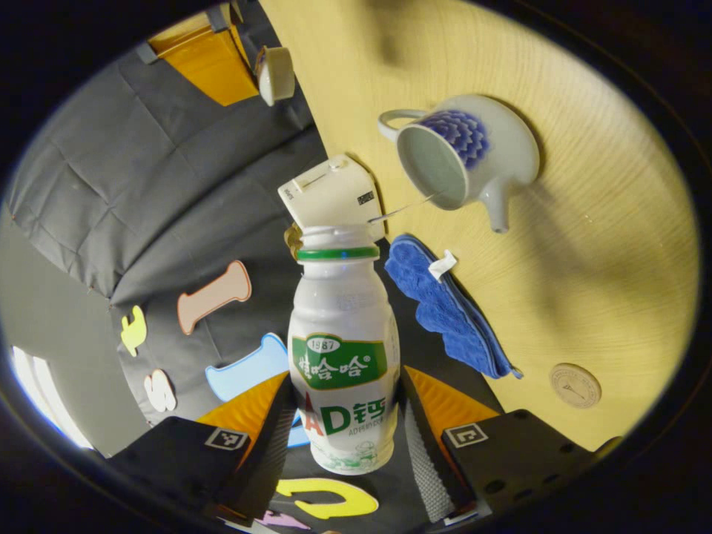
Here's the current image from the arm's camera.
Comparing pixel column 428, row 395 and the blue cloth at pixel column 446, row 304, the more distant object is the blue cloth at pixel column 446, row 304.
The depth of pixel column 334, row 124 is 37.7 cm.
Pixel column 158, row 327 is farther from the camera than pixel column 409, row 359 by 9.9 cm.
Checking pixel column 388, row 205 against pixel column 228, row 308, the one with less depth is pixel column 388, row 205.
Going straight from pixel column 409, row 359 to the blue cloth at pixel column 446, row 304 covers 20.9 cm.
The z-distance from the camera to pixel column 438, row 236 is 33.9 cm.
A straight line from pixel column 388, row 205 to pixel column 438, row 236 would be 14.4 cm long.
